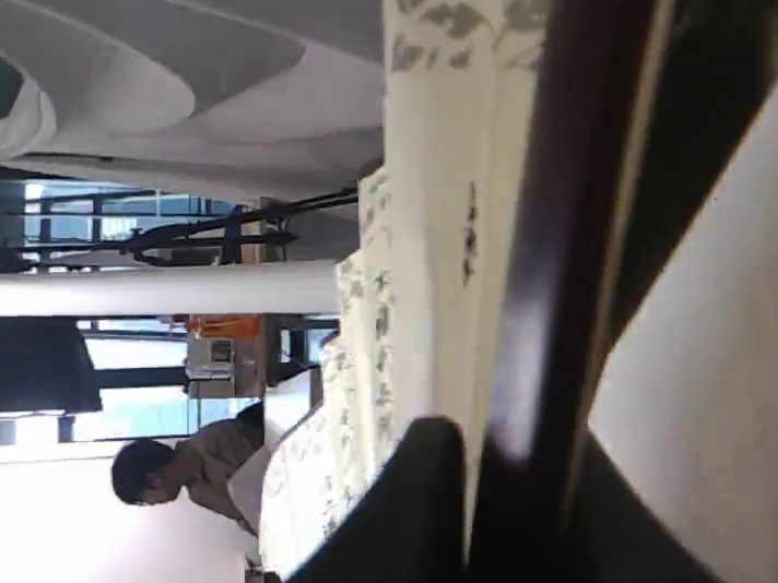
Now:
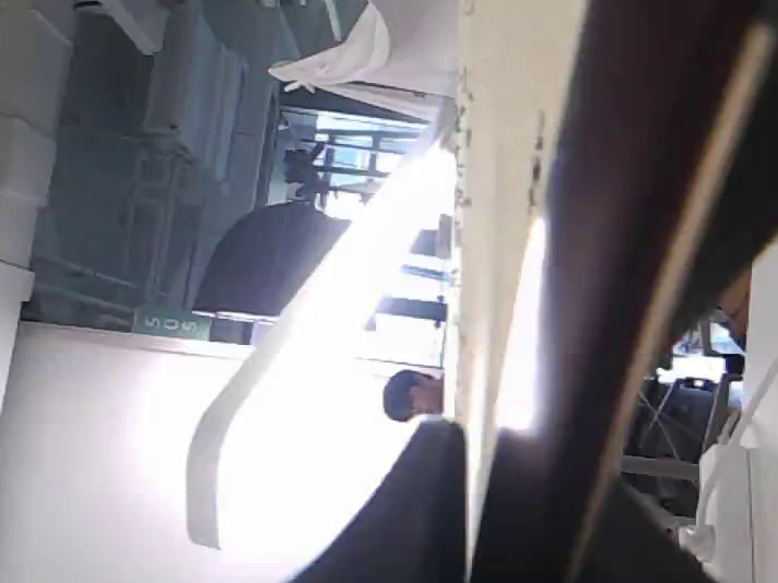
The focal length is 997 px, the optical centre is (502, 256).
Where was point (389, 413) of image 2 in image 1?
[124, 491]
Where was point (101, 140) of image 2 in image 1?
out of view
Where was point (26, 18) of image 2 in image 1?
out of view
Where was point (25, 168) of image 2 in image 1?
out of view
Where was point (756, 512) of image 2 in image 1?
hidden
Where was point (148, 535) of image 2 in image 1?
out of view
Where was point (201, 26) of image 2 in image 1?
out of view
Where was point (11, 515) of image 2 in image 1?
out of view
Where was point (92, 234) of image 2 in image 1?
out of view
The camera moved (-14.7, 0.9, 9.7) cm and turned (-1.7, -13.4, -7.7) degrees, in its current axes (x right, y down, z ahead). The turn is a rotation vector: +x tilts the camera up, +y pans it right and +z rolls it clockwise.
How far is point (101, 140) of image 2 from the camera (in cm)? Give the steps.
Match in image 1: out of view, so can't triangulate
Depth: about 511.7 cm
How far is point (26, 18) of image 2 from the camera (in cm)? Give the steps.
Match in image 1: out of view, so can't triangulate
Depth: about 428.3 cm
